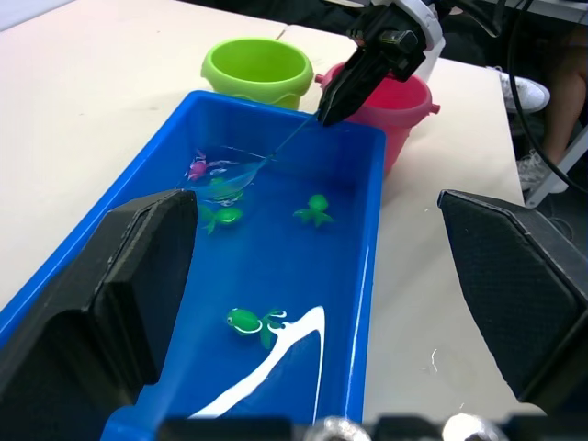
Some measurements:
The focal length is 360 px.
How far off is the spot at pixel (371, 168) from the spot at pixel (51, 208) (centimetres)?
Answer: 29.0 cm.
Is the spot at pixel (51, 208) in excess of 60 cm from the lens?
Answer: No.
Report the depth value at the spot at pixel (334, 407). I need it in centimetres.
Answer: 18.5 cm.
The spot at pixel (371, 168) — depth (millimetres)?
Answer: 287 mm.
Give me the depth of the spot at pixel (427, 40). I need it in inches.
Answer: 10.8 in.
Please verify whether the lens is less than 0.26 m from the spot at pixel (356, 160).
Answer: No.
